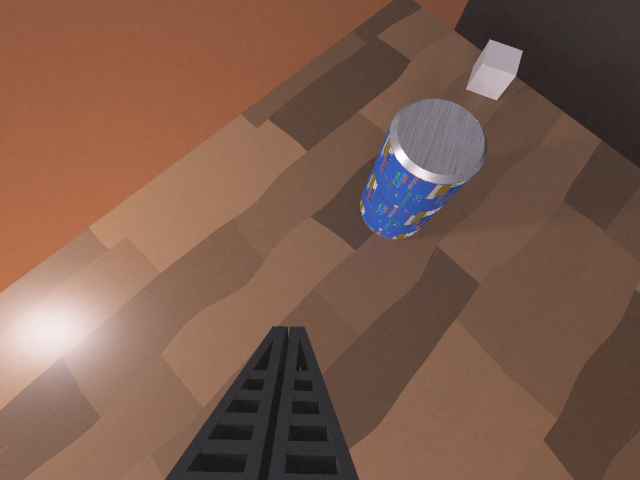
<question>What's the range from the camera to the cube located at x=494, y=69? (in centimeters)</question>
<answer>Around 35.5 centimeters.</answer>
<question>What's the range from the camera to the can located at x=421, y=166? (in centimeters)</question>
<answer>Around 21.4 centimeters.</answer>
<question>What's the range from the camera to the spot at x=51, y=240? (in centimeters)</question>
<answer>Around 125.1 centimeters.</answer>
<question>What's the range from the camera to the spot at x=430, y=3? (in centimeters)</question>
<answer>Around 173.5 centimeters.</answer>
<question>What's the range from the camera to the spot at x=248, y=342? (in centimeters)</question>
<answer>Around 29.1 centimeters.</answer>
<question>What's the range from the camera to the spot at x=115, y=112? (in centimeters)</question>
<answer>Around 143.1 centimeters.</answer>
